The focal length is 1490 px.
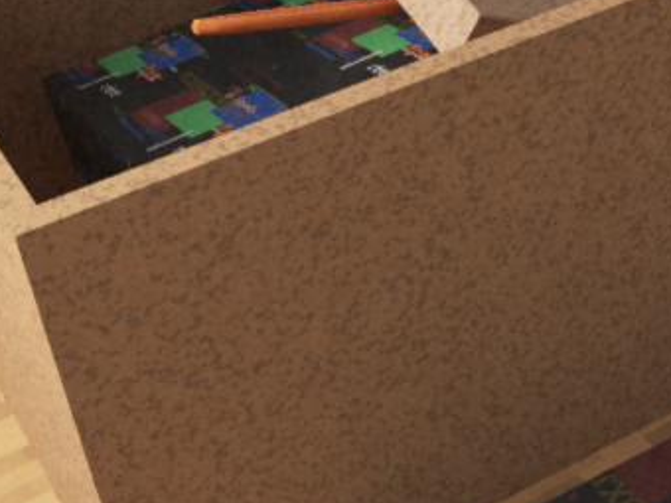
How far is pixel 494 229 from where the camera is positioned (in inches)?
20.96

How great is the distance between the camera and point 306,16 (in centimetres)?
56.8

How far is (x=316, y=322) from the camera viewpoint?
515 mm

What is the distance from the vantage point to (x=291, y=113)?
47.1 centimetres

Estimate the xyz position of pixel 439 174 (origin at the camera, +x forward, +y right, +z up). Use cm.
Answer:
(50.5, 3.5, 2.6)

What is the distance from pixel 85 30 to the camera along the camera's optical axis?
747 mm

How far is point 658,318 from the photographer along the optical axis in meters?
0.609

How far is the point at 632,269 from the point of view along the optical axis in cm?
58.3

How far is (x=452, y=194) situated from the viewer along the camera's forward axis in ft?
1.682

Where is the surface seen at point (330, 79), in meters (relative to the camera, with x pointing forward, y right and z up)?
(0.645, -0.002, 0.074)

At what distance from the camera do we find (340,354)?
0.529m
